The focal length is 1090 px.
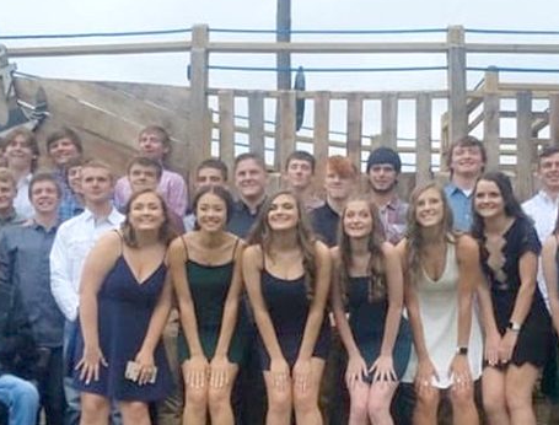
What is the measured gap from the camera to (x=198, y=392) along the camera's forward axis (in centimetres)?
527

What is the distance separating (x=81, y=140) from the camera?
23.9 feet

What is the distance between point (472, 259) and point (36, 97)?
3425mm

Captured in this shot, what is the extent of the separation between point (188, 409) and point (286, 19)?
8.80 m

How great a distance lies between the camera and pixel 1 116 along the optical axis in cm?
735

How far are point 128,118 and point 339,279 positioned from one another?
2501 mm

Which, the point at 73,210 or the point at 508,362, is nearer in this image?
the point at 508,362

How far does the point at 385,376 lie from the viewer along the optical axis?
5.29 meters

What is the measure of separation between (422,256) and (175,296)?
4.09 feet

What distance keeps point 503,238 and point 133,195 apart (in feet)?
6.10

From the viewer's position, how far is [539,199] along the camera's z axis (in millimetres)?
6117

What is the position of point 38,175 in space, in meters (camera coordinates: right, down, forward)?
(-1.30, -0.20, 5.93)

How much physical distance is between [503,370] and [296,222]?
1259mm

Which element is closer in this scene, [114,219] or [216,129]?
[114,219]

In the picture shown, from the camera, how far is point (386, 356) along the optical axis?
5309 millimetres

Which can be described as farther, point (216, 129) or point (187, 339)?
point (216, 129)

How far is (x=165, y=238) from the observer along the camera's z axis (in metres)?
5.44

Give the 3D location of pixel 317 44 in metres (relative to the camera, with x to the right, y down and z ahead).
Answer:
(0.24, -1.06, 6.97)

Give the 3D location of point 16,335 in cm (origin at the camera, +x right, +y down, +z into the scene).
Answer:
(-131, 62, 544)

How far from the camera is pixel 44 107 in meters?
7.35

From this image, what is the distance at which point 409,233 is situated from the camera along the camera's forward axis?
5.39m
